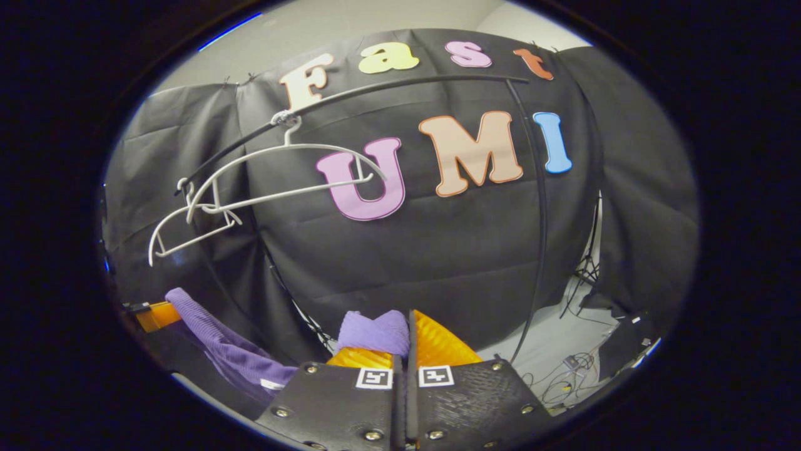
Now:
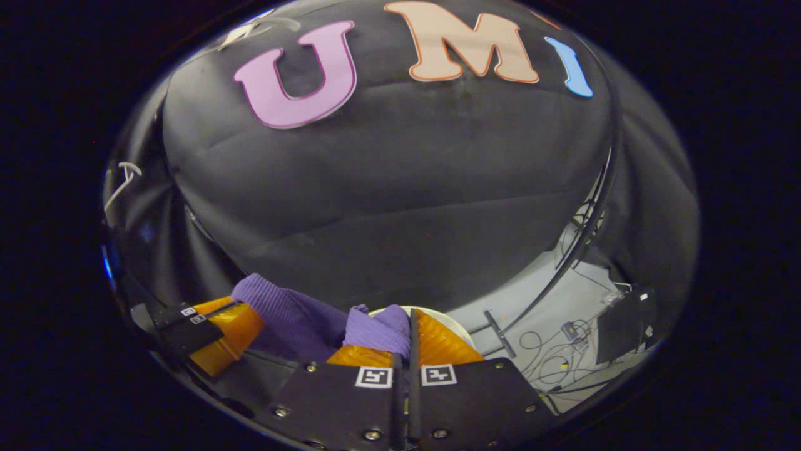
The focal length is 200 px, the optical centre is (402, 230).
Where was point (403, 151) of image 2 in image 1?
[432, 242]
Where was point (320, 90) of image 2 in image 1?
[382, 198]
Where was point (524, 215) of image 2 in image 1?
[518, 278]
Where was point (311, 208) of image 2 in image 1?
[370, 274]
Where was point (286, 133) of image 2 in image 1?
[356, 222]
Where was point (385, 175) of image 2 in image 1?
[421, 256]
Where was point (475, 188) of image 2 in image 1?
[479, 263]
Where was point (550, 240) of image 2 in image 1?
[547, 295]
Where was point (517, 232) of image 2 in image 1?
[514, 290]
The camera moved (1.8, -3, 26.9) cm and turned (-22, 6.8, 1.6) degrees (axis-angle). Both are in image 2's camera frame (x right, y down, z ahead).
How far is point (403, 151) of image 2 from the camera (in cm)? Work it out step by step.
Match in image 1: (432, 242)
Lens distortion: too large to triangulate
Depth ≈ 39.8 cm
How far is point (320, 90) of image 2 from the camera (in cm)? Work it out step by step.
Match in image 1: (382, 198)
Lens distortion: too large to triangulate
Depth ≈ 28.2 cm
